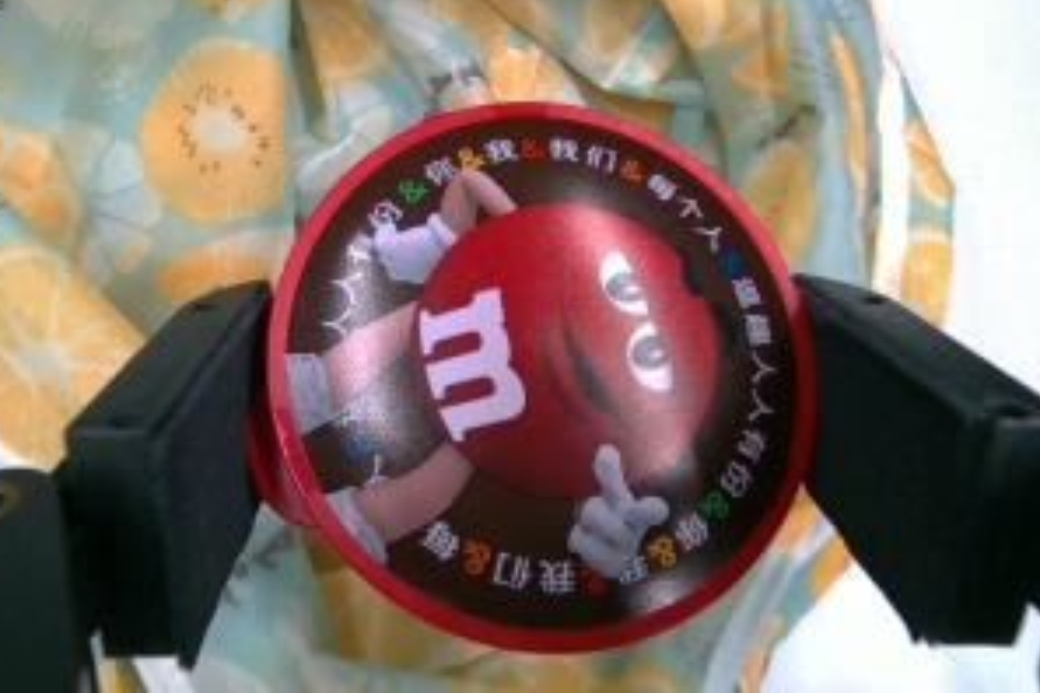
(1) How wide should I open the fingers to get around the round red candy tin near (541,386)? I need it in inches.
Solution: 2.5 inches
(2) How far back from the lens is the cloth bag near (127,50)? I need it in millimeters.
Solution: 200 millimeters
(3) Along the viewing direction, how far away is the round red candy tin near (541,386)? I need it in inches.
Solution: 3.4 inches
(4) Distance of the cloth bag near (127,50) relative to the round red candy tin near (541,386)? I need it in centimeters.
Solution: 16.5 centimeters
